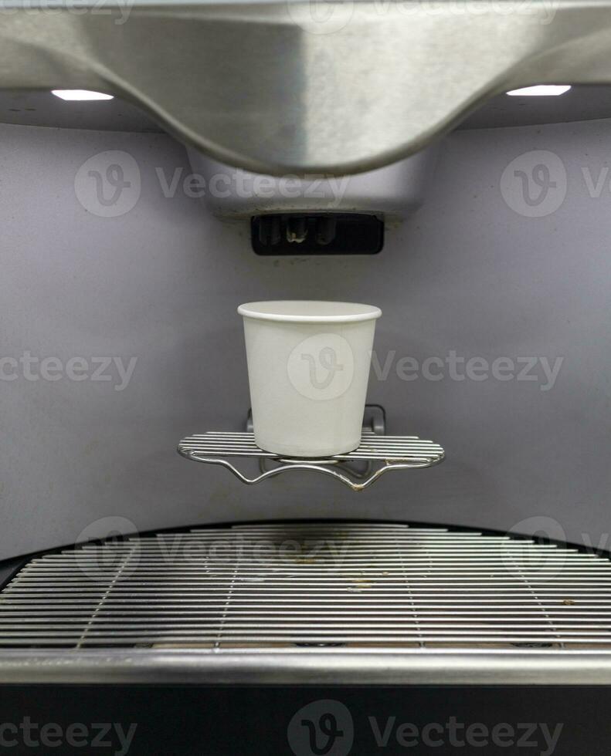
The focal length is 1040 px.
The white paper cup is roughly 6.8 cm across.
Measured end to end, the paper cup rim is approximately 6.7 cm.
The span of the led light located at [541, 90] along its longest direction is 2.6 cm.
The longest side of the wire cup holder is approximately 12.7 cm.
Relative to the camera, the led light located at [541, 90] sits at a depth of 43.6 cm.
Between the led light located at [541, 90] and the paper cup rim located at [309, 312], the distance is 14.8 cm.
